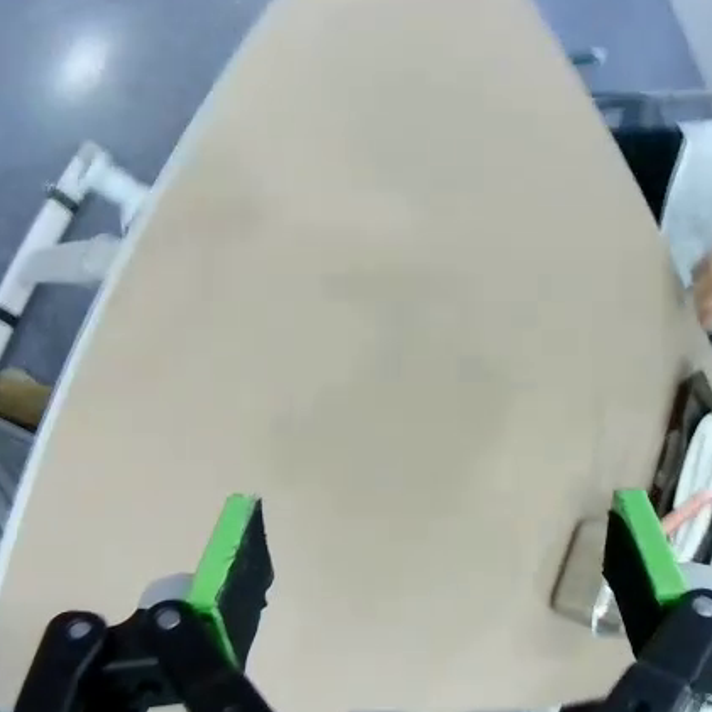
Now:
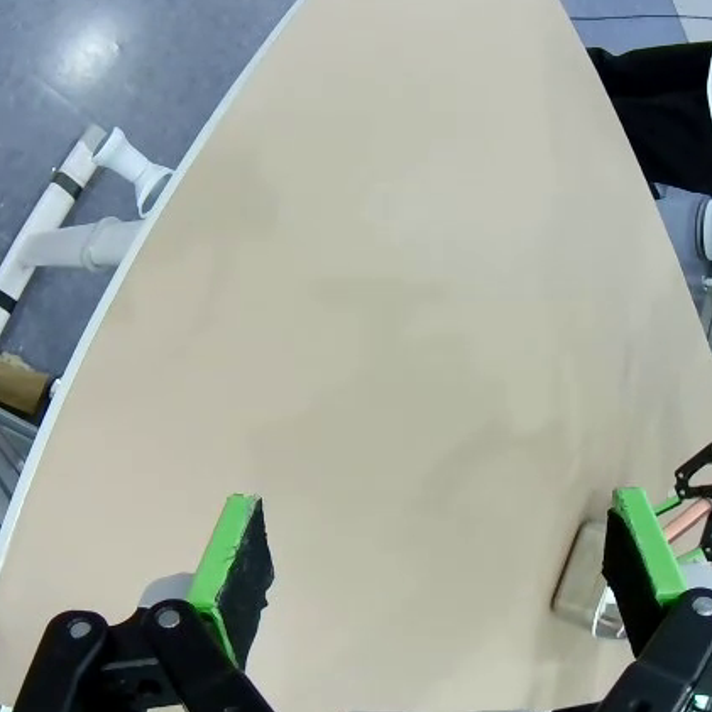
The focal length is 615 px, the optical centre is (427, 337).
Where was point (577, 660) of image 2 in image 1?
[577, 657]
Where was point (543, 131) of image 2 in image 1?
[523, 134]
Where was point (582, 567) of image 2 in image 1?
[581, 565]
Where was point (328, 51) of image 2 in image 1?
[299, 70]
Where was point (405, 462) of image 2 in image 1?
[392, 467]
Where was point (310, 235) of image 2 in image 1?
[288, 251]
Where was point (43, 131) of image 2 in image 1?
[38, 147]
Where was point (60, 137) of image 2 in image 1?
[54, 153]
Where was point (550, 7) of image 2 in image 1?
[526, 10]
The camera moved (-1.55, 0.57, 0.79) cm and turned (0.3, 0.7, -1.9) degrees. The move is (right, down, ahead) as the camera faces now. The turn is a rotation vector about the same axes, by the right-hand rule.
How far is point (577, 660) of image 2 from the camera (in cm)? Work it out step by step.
In image 1: (577, 657)
Lens distortion: too large to triangulate
Depth ≈ 68.5 cm
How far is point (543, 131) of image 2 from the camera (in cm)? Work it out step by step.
In image 1: (523, 134)
Lens distortion: too large to triangulate
Depth ≈ 46.4 cm
